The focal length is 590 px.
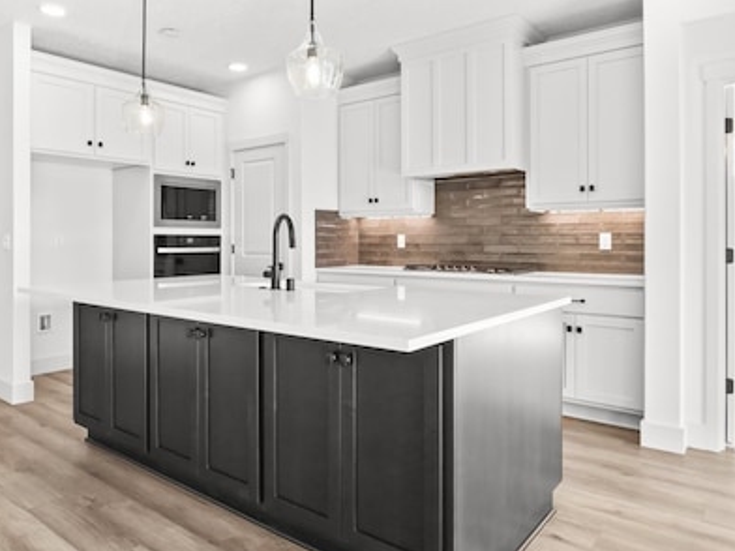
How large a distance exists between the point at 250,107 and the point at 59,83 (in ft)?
5.79

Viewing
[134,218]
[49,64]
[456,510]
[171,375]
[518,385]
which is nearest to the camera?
[456,510]

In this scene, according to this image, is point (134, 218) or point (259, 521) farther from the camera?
point (134, 218)

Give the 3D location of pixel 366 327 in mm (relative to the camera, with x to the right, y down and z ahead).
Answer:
(-8, 153, 1790)

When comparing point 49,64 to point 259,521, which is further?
point 49,64

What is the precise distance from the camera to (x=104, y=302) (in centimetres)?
252

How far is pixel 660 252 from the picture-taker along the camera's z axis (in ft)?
11.4

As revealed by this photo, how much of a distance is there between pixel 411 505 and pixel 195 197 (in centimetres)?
424

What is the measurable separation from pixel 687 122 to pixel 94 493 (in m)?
3.61

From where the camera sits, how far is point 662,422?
11.4 feet

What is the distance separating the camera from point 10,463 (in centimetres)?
294

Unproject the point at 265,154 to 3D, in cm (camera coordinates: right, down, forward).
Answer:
(-98, -115, 546)

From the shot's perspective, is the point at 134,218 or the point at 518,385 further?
the point at 134,218

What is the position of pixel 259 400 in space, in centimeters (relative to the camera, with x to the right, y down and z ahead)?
(-42, 47, 224)

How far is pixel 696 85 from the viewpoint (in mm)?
3376

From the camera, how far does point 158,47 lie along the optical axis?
456 centimetres

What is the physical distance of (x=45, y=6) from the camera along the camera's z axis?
3630 millimetres

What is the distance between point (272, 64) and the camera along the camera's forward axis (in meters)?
5.10

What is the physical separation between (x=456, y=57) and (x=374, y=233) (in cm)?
192

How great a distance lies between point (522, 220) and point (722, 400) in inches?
72.5

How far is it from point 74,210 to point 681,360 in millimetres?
4735

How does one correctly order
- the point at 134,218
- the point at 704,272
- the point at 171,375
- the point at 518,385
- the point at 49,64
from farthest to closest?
the point at 134,218
the point at 49,64
the point at 704,272
the point at 171,375
the point at 518,385

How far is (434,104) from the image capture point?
450 cm
